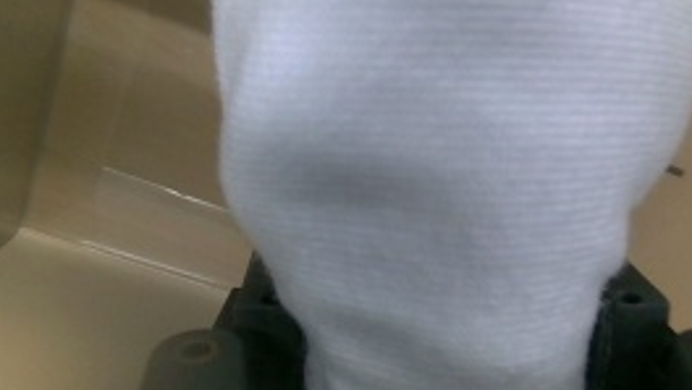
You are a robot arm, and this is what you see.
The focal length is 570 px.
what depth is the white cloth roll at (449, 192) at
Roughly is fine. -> About 58 mm.
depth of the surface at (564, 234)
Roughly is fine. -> About 60 mm.
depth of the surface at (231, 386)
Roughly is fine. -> About 63 mm.
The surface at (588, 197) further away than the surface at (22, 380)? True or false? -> False.
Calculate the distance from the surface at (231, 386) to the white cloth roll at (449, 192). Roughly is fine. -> About 32 mm.
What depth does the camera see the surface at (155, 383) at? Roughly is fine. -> About 64 mm.
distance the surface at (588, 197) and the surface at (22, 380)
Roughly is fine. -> About 99 mm.
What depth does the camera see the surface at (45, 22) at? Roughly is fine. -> About 119 mm.
